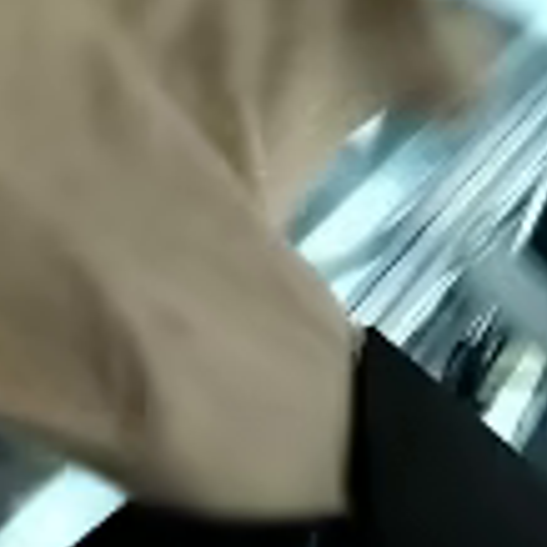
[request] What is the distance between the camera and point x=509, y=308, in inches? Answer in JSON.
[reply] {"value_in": 21.6}
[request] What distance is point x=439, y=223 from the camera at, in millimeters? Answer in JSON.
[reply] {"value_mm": 518}
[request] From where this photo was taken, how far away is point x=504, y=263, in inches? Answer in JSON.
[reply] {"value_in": 22.1}
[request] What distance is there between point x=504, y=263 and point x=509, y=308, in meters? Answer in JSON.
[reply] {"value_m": 0.025}
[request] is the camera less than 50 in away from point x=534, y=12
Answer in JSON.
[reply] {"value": true}
